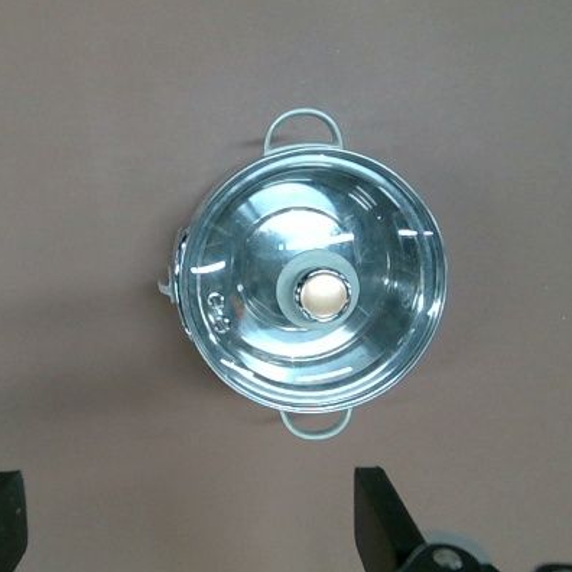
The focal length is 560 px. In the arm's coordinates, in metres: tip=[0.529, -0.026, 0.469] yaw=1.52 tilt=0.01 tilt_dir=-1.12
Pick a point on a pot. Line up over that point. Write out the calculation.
Pot: at (305, 286)
Where the gripper would land: (217, 287)
Gap right in the image ≈ 0.072 m
Gap up in the image ≈ 0.015 m
Image right, in the arm's axes = (cos(yaw), sin(yaw)) = (cos(1.52), sin(1.52)) = (0.051, 0.999)
Image up, in the arm's axes = (-sin(yaw), cos(yaw)) = (-0.999, 0.051)
Move = gap right × image right + gap up × image up = 0.072 × (0.051, 0.999) + 0.015 × (-0.999, 0.051) = (-0.011, 0.073) m
New position = tip + move = (0.529, -0.026) + (-0.011, 0.073) = (0.518, 0.047) m
Length of the move = √((-0.011)² + 0.073²) = 0.074 m
Lined up already (within 0.02 m)? 0.074 ≥ 0.02, so no
